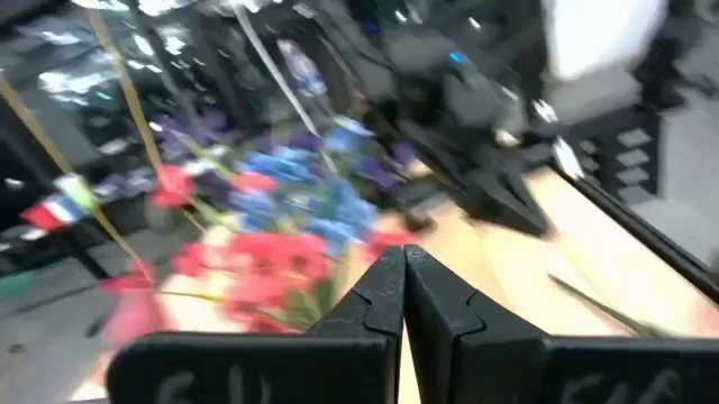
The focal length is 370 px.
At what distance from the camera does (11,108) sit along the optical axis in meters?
2.905

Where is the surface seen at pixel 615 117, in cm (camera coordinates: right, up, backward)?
(51.4, 18.1, -73.3)

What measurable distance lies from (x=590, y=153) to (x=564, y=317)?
459mm

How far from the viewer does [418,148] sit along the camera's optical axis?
0.393 meters

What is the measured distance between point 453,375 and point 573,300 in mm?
468

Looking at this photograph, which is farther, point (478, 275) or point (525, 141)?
point (478, 275)

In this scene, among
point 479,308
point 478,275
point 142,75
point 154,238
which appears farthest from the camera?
point 154,238

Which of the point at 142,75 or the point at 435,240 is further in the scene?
the point at 142,75

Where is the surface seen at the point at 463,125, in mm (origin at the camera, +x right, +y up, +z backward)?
(92, 74, -333)

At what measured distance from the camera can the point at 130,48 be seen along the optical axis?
2.780 metres

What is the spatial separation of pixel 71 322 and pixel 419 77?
3.623 meters

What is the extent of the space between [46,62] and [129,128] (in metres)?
0.753

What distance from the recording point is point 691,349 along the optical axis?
3.4 cm

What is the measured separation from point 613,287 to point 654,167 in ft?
1.529

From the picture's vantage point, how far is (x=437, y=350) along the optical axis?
7.4cm

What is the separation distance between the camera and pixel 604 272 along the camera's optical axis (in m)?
0.468

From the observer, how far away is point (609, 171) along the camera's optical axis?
29.92 inches

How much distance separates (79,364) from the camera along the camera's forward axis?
7.739ft

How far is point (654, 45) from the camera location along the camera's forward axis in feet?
2.180

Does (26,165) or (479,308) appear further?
(26,165)

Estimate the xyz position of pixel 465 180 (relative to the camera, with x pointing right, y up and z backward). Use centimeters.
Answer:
(9.6, 2.4, -34.1)

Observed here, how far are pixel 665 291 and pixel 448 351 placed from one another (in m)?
0.492

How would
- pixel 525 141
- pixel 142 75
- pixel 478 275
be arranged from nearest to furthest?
pixel 525 141
pixel 478 275
pixel 142 75
